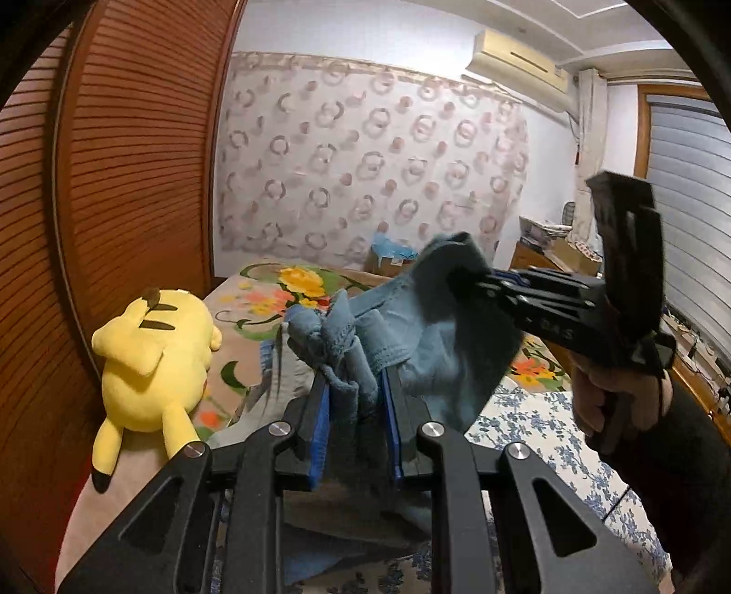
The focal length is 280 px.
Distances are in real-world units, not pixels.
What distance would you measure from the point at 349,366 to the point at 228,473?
2.32 inches

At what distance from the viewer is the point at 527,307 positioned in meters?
0.15

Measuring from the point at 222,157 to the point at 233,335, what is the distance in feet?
5.07

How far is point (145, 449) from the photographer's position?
1.173 feet

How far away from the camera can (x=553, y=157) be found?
1.71 m

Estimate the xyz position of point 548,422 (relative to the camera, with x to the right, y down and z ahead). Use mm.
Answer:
(283, 189, 338)

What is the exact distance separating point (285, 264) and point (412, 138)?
3.984 ft

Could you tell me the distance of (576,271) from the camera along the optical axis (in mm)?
1426

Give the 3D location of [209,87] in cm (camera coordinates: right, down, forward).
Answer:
(-53.9, -74.8, 68.6)

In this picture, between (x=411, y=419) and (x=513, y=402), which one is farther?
(x=513, y=402)

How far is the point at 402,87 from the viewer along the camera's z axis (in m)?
1.51

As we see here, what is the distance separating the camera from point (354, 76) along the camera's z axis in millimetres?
1470

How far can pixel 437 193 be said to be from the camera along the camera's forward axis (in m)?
1.85

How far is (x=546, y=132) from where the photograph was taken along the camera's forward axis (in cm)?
162.6

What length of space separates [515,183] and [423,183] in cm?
73.6

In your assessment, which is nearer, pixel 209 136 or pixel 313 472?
pixel 313 472

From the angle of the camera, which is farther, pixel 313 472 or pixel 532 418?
pixel 532 418

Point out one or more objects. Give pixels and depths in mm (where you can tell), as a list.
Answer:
- yellow plush toy [154, 360]: 360 mm
- wall air conditioner [522, 62]
- pants [410, 338]
